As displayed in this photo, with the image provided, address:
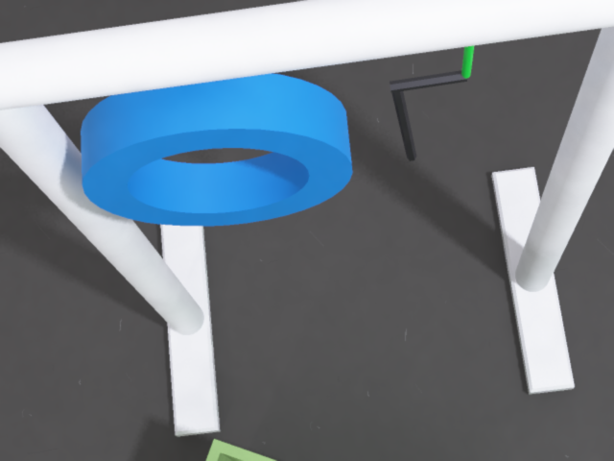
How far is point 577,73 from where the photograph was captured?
81.3 cm

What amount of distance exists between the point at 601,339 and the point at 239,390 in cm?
25.4

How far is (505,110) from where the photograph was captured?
809 millimetres

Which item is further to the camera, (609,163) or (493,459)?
(609,163)

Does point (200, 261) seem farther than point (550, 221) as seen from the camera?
Yes

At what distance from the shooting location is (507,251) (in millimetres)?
766

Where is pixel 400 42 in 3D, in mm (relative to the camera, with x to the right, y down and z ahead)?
(33, -66, 382)

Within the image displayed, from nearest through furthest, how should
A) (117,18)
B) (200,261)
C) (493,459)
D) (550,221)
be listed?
(550,221)
(493,459)
(200,261)
(117,18)

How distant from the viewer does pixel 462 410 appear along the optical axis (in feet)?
2.448

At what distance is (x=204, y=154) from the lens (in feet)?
2.691

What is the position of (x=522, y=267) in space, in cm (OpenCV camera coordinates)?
(14.3, 2.4, 72.1)

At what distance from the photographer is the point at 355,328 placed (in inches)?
30.31

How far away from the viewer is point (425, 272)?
0.778 metres

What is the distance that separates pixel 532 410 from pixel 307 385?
0.155 m

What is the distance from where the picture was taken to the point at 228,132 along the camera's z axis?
40.7 cm

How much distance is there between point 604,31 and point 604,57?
0.044 feet

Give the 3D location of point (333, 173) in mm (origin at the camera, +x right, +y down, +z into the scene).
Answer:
(11, -24, 457)

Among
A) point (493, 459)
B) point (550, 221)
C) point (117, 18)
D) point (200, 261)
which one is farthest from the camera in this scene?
point (117, 18)

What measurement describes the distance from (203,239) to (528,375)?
249 millimetres

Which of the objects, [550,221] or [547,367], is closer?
[550,221]

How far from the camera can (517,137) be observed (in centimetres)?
80.2

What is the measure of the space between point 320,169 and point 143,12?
45.5 cm

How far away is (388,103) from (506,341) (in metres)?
0.199
